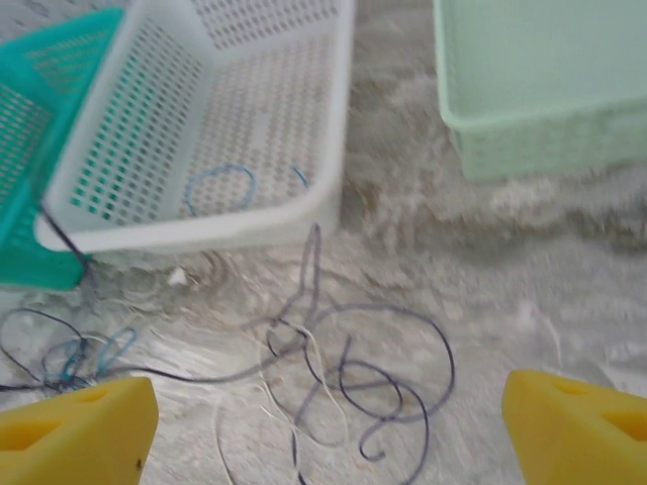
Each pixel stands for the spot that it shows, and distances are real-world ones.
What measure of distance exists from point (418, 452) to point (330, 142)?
0.658 ft

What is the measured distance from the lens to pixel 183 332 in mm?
351

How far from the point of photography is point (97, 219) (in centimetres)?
35.2

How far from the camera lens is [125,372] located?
35.6cm

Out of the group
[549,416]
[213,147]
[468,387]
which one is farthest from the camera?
[213,147]

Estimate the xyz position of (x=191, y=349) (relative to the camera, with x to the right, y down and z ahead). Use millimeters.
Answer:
(-115, 92, 341)

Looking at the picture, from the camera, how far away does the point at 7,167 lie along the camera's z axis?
53.8cm

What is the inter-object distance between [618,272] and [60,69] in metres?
0.663

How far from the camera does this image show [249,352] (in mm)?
319

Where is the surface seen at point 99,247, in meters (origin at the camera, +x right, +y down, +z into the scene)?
(-0.162, 0.003, 0.281)

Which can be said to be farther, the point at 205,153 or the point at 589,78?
the point at 205,153

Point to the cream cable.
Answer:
(318, 358)

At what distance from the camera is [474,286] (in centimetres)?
27.7

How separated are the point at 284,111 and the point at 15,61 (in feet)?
1.361

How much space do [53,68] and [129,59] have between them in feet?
0.681

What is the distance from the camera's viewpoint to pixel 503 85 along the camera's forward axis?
13.16 inches

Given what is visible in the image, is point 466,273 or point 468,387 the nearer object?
point 468,387

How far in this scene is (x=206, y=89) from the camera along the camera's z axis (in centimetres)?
48.5
